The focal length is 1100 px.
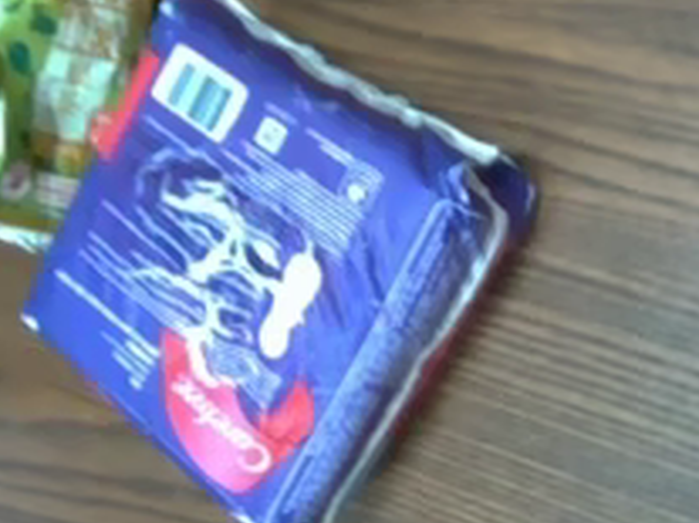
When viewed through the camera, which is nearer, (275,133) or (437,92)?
(275,133)

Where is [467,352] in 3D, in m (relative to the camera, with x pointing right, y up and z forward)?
(0.038, -0.028, 0.348)

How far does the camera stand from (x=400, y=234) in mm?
300

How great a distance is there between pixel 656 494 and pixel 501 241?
0.085m

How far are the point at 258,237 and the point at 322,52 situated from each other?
0.310 feet

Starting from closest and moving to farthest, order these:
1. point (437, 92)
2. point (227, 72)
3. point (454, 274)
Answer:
point (454, 274) < point (227, 72) < point (437, 92)

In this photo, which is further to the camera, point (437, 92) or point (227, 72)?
point (437, 92)

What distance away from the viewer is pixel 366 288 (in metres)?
0.303

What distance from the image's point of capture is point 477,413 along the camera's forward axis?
34.6 cm

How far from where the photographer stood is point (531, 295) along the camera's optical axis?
0.338m

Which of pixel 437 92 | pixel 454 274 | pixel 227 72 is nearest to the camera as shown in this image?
pixel 454 274

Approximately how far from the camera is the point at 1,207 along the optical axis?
396 millimetres

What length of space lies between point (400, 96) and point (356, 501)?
0.135 meters

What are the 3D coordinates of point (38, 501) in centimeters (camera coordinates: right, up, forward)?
(-12.0, -9.2, 44.3)

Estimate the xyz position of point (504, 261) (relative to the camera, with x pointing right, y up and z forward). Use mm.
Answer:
(49, 1, 343)

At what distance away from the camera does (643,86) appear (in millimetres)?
321

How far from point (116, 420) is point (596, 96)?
218mm

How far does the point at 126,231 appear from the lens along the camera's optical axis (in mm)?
346

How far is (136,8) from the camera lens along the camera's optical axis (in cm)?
40.9

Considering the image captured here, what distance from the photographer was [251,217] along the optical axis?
31.6 centimetres

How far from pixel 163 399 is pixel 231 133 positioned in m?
0.084

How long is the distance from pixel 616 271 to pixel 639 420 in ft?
0.143
